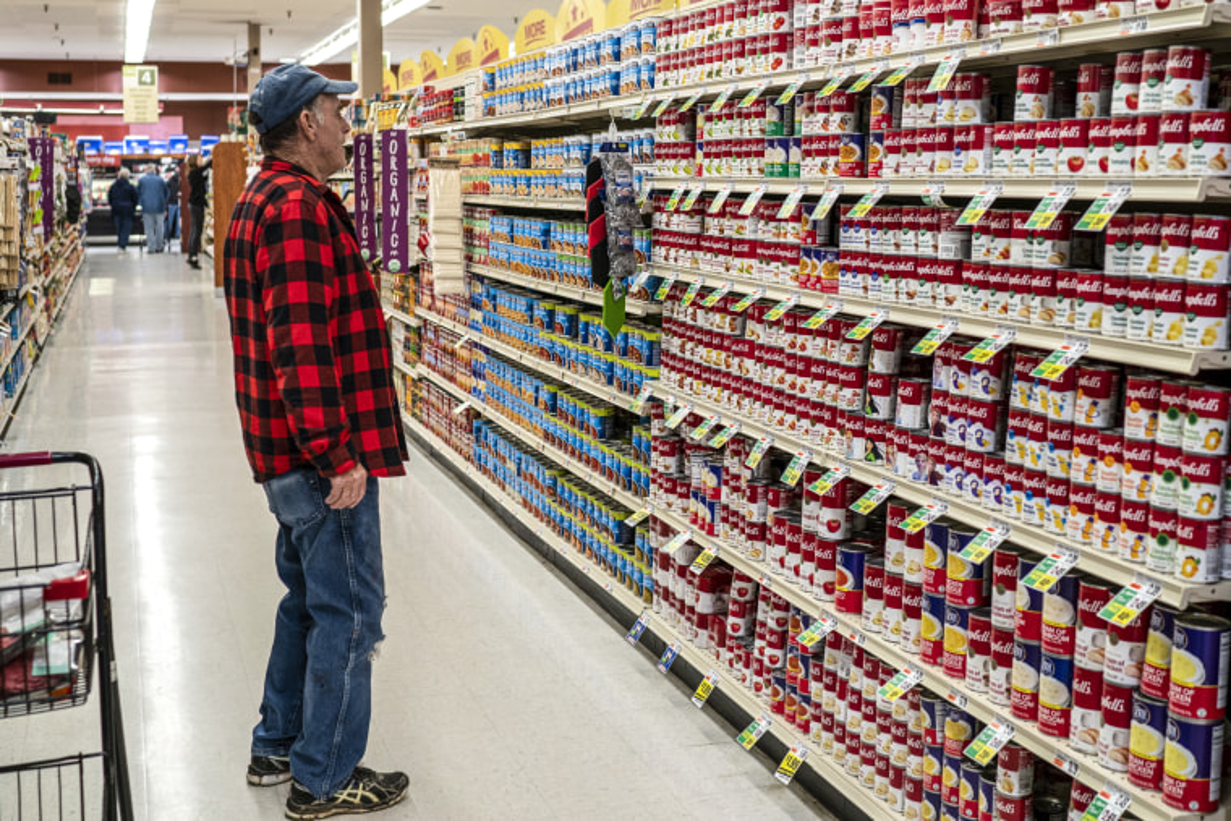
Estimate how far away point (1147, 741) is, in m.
2.297
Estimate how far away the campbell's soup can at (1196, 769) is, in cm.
221.9
